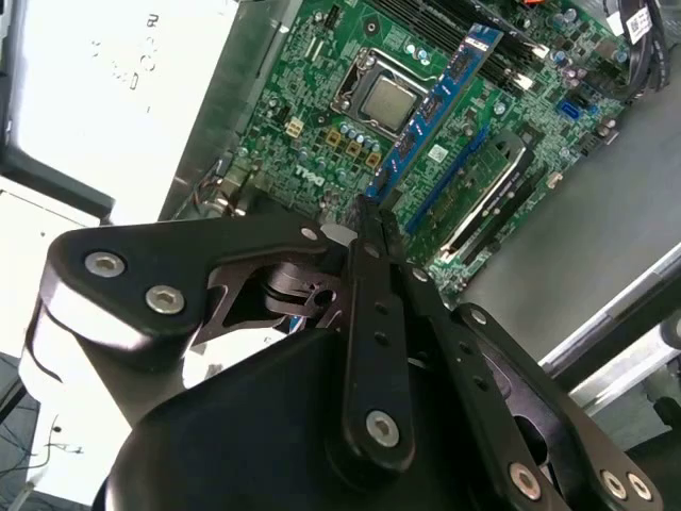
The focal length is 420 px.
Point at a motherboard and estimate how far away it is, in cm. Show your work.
Position in the image: (443, 151)
Endpoints: (289, 32), (560, 178)
Size in the image = sqrt((560 - 289)**2 + (178 - 32)**2) = 308 px
Physical size ~ 24.0 cm
Distance = focal length * physical size / size in the image = 420 * 24.0 / 308 = 32.7 cm
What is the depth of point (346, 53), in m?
0.30
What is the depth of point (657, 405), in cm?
127.8
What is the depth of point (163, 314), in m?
0.07
